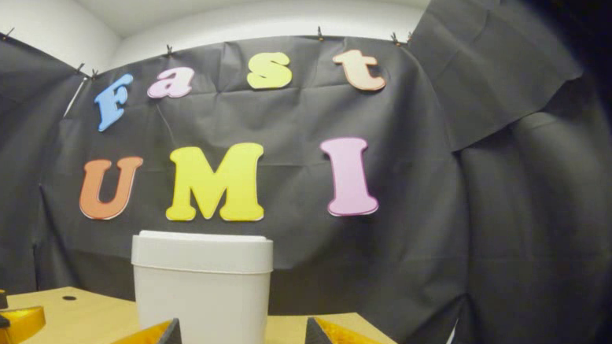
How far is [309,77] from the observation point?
103.1 centimetres

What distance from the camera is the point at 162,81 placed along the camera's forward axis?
3.298 ft

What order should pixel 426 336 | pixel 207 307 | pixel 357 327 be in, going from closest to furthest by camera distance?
pixel 207 307, pixel 357 327, pixel 426 336

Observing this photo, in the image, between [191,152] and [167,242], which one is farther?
[191,152]

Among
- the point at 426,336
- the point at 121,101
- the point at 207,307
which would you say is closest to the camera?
the point at 207,307

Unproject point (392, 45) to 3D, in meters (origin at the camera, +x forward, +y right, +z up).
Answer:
(1.089, 0.486, 0.745)

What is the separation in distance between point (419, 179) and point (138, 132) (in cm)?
114.0

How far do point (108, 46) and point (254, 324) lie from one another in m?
2.486

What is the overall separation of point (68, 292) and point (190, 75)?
1222 millimetres

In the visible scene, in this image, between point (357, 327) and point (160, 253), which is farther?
point (357, 327)

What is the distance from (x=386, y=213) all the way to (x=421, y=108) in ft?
1.694

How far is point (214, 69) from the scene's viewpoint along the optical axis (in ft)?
3.405

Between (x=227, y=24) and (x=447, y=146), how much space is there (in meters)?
1.582

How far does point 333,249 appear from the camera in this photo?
77.9 cm

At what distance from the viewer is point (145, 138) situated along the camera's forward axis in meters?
0.890

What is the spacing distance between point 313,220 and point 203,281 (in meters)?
0.559

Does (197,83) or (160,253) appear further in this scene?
(197,83)

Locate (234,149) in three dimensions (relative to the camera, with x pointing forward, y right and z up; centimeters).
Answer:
(89.2, -25.4, 9.9)

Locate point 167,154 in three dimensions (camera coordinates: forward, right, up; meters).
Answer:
(0.868, -0.526, 0.093)

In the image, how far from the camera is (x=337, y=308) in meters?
0.737

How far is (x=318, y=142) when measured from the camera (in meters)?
0.910

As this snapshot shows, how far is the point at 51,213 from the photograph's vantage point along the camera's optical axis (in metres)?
0.689

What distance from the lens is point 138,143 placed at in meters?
0.881
